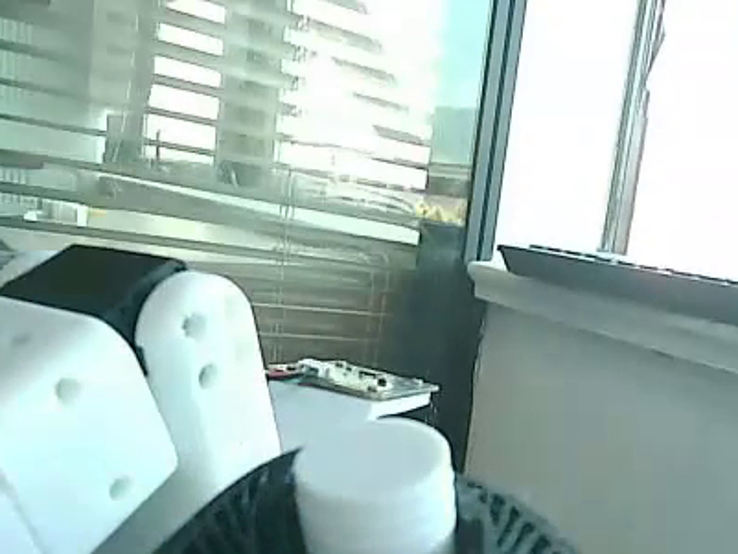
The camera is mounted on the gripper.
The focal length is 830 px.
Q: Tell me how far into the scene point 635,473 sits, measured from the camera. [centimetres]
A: 61 cm
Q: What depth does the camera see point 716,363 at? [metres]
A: 0.52 m
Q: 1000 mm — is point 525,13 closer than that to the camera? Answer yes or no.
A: yes
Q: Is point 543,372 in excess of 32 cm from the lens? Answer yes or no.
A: yes
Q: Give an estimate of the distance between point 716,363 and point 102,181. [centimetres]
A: 46 cm
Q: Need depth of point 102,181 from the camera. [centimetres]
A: 64 cm
